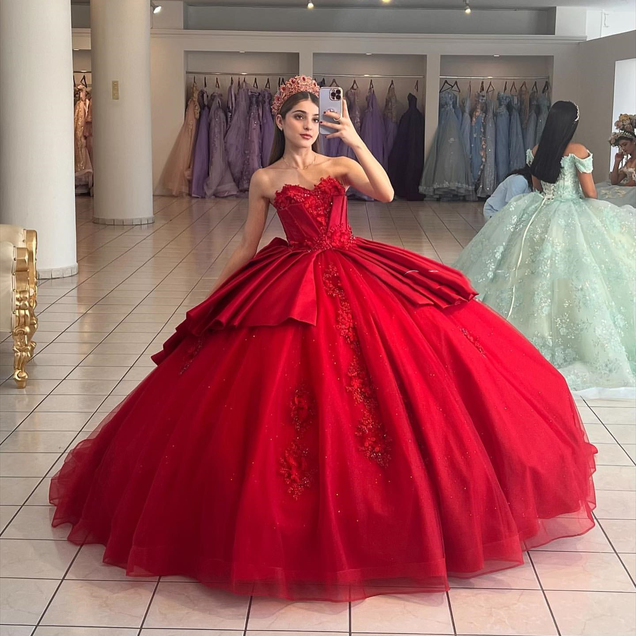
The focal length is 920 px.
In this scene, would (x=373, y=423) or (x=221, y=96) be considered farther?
(x=221, y=96)

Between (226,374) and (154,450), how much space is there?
299 millimetres

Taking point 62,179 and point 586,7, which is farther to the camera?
point 586,7

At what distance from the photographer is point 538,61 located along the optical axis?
13477 mm

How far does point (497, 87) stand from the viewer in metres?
13.6

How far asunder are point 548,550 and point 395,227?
747cm

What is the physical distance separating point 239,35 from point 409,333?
35.9 ft

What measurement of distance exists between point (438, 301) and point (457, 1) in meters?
10.8

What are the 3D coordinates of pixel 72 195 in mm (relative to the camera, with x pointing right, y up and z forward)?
(-1897, 943, 7129)

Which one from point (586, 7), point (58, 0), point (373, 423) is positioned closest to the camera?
point (373, 423)

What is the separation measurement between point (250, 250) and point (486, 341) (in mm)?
820

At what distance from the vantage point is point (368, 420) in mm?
2500

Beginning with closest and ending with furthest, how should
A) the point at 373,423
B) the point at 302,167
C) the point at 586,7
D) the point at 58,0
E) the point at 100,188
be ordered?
the point at 373,423, the point at 302,167, the point at 58,0, the point at 100,188, the point at 586,7

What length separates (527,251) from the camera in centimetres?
501

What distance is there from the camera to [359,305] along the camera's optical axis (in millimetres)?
2717

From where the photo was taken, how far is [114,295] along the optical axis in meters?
6.58

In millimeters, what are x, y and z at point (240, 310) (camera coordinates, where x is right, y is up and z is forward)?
(-227, 21, 2703)

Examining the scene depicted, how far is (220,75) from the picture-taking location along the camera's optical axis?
13688mm

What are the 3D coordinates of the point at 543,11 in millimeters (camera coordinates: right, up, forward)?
(3235, 4403, 13273)

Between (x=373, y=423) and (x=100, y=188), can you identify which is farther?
(x=100, y=188)

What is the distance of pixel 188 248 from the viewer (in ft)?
28.3

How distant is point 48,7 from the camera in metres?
6.64

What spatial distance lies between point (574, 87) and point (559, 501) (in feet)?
36.5
